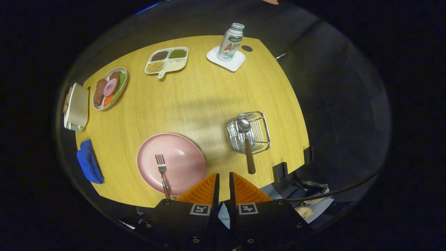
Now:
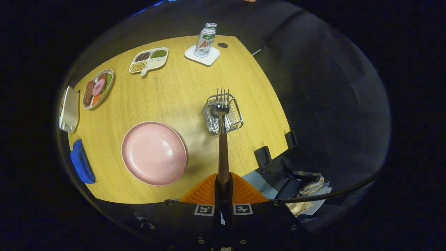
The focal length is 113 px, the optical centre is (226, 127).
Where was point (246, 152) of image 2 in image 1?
[265, 167]
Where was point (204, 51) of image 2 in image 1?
[228, 55]
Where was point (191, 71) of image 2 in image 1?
[215, 77]
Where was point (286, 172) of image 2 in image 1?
[295, 180]
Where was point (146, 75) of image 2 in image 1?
[164, 77]
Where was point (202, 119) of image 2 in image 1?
[225, 132]
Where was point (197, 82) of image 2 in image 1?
[221, 89]
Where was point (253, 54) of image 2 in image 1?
[277, 60]
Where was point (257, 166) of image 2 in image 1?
[273, 180]
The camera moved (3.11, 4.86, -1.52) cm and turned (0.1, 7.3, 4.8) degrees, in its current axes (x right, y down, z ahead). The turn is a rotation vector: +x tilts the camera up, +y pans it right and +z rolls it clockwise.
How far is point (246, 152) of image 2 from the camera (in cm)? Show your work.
Same point in image 1: (265, 167)
Lens distortion: too large to triangulate
Depth by eye ≈ 37.4 cm
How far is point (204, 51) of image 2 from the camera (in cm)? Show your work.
Same point in image 1: (228, 55)
Lens distortion: too large to triangulate
Depth by eye ≈ 34.9 cm
